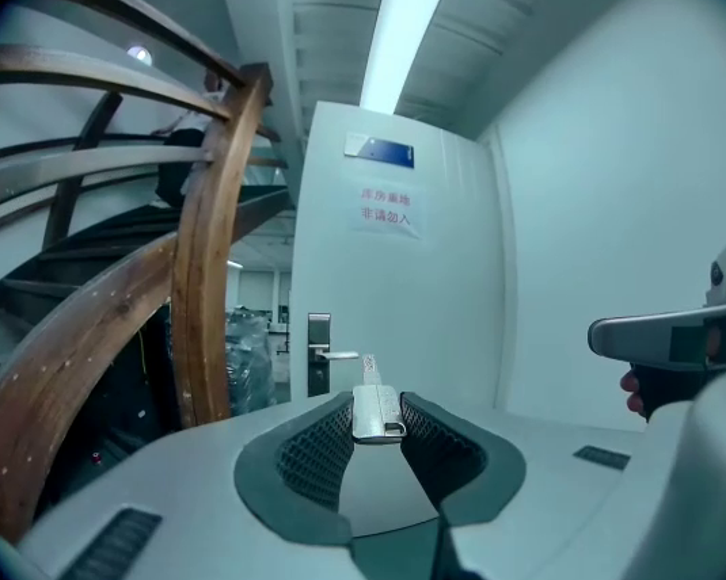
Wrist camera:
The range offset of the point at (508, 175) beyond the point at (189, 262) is 168 millimetres.
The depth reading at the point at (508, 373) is 717 millimetres.
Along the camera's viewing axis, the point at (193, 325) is 561 millimetres out.
